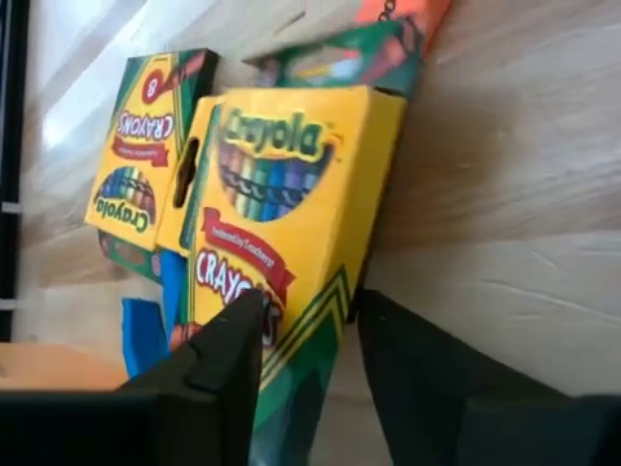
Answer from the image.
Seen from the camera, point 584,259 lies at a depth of 9.5 centimeters.
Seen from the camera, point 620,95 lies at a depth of 9.3 centimeters.
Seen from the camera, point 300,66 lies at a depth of 14.5 centimeters.
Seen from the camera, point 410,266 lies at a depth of 12.2 centimeters.
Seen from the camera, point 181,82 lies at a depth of 19.4 centimeters.
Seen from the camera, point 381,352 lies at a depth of 8.9 centimeters.
